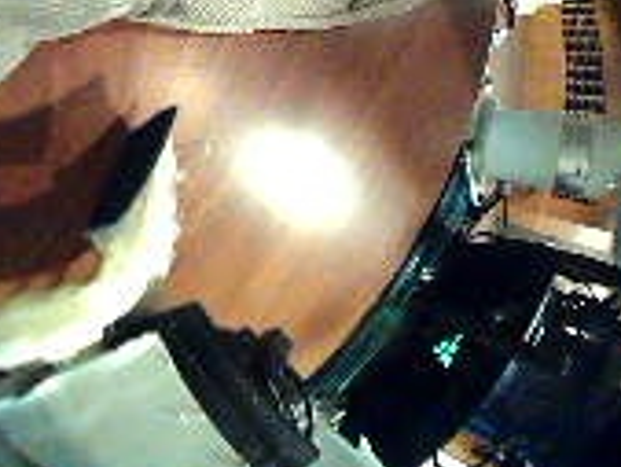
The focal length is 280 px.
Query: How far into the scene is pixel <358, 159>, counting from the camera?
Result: 10.5 centimetres
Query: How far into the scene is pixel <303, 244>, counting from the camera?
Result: 10.2 centimetres
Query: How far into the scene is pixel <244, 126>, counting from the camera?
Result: 6.7 centimetres
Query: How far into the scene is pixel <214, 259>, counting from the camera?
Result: 8.0 centimetres
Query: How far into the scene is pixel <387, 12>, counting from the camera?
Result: 8.1 centimetres
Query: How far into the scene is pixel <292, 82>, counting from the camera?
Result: 7.1 centimetres
